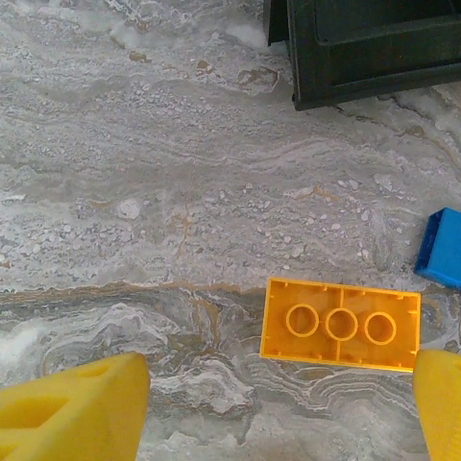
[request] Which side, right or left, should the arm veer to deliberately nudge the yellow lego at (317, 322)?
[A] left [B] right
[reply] [B] right
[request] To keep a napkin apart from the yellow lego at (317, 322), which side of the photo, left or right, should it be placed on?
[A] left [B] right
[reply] [A] left
